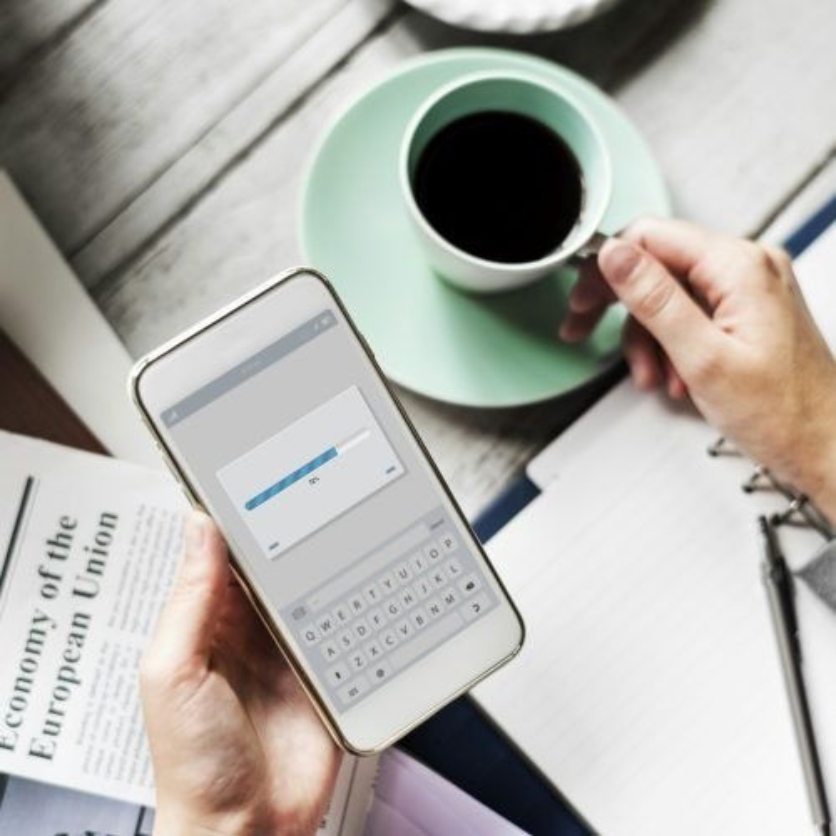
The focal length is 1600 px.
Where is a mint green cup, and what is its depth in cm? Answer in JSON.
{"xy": [535, 109], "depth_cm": 57.2}
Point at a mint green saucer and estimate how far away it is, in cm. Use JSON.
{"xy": [405, 283], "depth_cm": 60.4}
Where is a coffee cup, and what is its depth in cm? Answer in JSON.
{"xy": [504, 181], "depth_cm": 59.0}
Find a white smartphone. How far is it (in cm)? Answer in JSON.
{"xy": [328, 507], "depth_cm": 54.2}
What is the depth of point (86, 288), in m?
0.611
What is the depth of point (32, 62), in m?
0.614
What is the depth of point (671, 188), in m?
0.625
